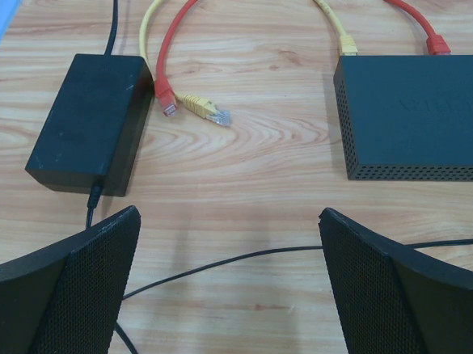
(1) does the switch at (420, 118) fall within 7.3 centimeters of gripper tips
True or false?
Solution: False
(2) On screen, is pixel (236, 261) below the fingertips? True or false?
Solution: True
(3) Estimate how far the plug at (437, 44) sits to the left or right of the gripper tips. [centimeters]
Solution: right: 17.3
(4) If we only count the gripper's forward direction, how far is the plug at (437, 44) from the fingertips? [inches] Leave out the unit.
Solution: 6.9
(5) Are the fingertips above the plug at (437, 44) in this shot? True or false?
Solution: False
